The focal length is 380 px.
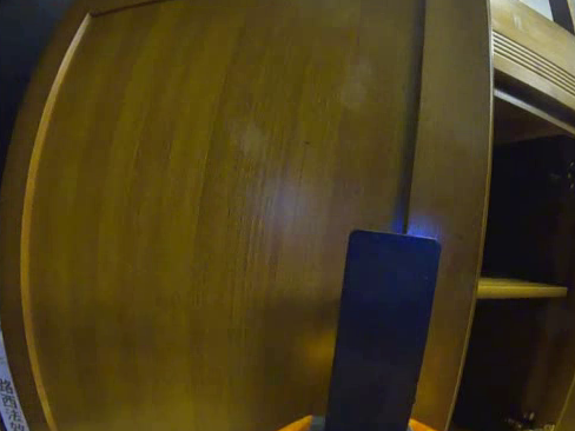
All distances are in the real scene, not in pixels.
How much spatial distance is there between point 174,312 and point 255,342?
43 mm

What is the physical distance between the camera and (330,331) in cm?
16.1

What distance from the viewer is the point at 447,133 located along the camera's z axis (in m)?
0.151

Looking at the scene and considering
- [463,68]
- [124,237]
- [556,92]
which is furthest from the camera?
[556,92]

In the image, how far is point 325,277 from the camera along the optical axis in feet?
0.536

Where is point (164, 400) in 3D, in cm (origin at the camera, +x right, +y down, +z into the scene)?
(-7.2, 11.0, 17.4)

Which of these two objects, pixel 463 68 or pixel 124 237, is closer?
pixel 463 68

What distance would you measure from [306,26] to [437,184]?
0.118m

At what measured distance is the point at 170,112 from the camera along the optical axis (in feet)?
0.602

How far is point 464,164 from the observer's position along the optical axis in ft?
0.478

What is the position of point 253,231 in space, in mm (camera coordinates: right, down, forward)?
(-15, 8, 172)

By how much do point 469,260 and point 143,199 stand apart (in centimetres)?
15.6

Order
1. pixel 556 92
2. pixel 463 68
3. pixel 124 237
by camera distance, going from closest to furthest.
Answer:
1. pixel 463 68
2. pixel 124 237
3. pixel 556 92

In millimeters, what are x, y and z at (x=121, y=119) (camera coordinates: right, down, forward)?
(-94, -61, 191)

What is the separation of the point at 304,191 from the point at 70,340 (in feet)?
0.568

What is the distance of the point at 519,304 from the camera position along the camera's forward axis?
42.7cm

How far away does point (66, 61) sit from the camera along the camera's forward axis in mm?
212

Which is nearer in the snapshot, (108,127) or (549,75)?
(108,127)

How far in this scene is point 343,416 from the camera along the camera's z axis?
4.40 inches

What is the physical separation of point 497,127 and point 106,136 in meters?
0.453

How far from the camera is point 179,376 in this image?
0.566 ft

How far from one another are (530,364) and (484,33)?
459 mm
